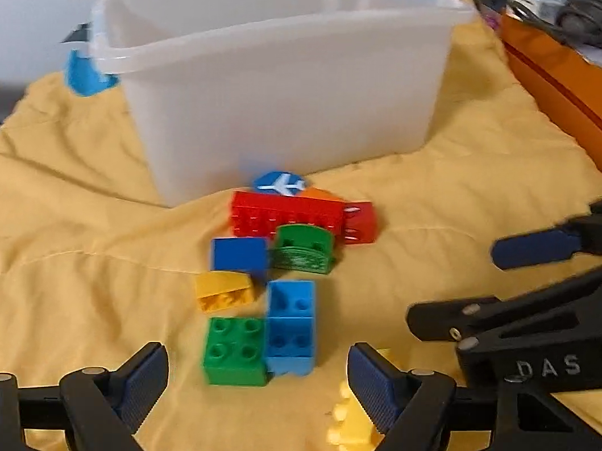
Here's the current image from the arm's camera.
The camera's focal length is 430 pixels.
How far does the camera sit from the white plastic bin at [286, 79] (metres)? 0.246 metres, roughly.
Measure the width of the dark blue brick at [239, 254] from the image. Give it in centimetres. The dark blue brick at [239, 254]: about 1.9 centimetres.
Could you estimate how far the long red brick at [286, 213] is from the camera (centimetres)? That's 25.6 centimetres.
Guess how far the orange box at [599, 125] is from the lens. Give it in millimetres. Depth: 290 millimetres.
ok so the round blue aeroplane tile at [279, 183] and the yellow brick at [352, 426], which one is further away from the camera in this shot the round blue aeroplane tile
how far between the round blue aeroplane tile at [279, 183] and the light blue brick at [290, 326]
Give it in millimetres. About 124 millimetres, straight-line.
